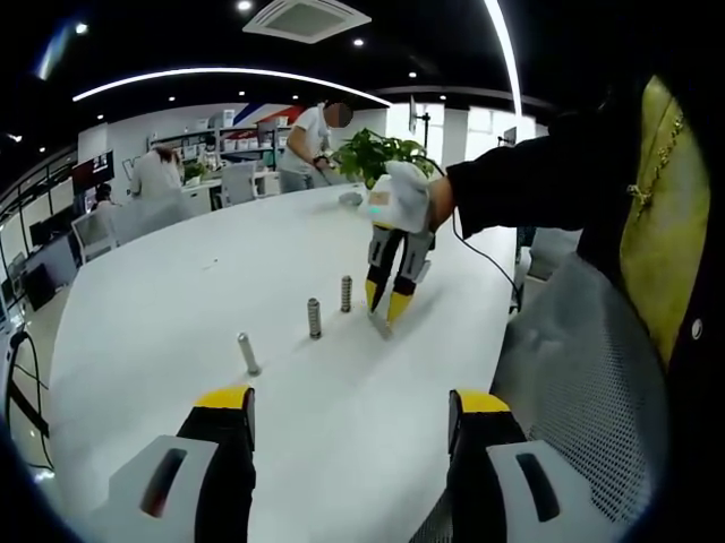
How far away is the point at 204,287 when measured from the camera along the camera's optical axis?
401 mm

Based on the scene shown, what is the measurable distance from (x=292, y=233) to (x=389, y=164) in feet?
1.63

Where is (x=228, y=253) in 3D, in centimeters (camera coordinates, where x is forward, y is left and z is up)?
(53.8, 32.2, 7.0)

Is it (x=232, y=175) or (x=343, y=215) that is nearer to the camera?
(x=343, y=215)

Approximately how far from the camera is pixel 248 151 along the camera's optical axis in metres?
4.44

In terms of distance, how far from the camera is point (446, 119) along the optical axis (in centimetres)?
431.1

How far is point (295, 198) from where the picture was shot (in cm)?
117.1

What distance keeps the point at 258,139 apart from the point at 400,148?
378.5 centimetres

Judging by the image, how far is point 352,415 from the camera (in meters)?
0.21

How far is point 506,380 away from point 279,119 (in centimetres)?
635.0

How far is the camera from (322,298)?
1.293 feet

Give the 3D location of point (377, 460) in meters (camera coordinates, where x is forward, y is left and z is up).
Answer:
(0.171, -0.019, -0.161)

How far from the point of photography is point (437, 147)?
4.69 m

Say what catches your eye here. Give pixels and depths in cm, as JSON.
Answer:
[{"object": "plant", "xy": [374, 153], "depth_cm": 75.8}]

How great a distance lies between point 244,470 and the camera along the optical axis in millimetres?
62

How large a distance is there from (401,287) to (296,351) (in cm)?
15.8

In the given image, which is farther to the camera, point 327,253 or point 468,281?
point 327,253

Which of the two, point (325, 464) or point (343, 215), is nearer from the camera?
point (325, 464)
